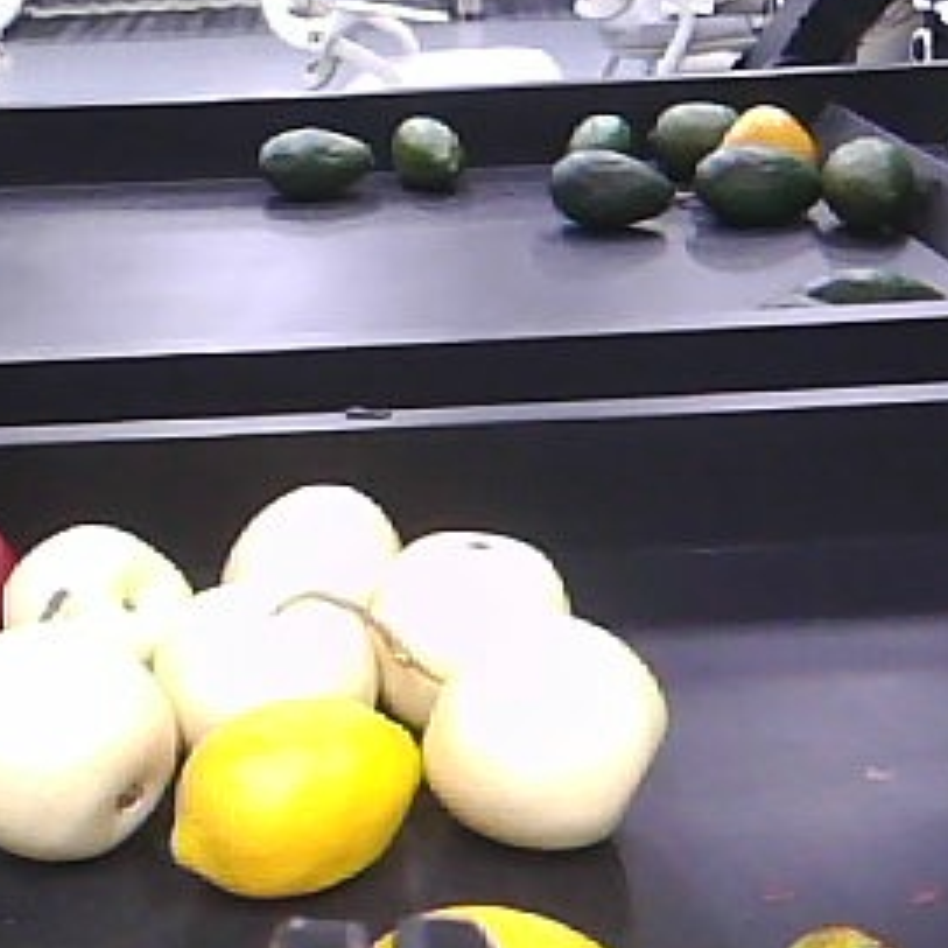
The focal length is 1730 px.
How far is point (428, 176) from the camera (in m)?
1.506
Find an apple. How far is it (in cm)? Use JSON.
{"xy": [50, 739], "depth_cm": 58.6}
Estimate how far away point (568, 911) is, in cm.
58.0
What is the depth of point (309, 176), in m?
1.484
